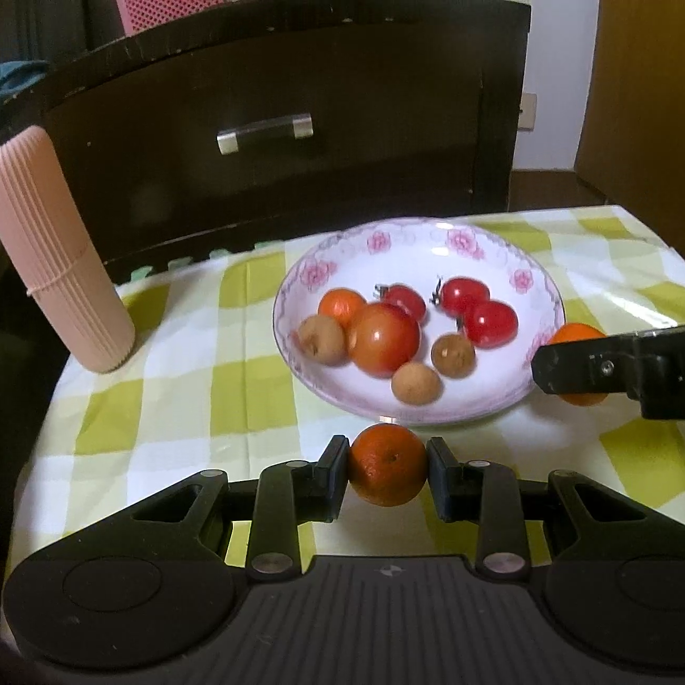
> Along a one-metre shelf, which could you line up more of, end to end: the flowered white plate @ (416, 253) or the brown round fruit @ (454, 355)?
the brown round fruit
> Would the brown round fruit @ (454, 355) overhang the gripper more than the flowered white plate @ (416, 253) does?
no
